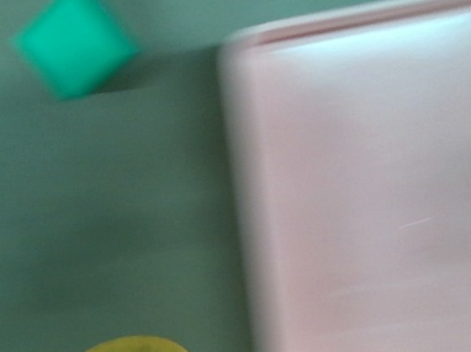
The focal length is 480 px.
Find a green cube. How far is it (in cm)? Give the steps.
Location: (75, 43)
Edge pixels: (40, 73), (110, 14)
Apparent size = √((110 - 40)² + (73 - 14)²) = 92 px
Physical size ≈ 5.7 cm
Distance from the camera = focal length × physical size / apparent size = 480 × 5.7 / 92 = 29.7 cm
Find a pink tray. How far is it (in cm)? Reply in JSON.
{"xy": [396, 126], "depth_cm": 33.1}
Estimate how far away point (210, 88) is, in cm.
33.6
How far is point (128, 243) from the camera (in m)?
0.390
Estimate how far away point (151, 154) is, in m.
0.360
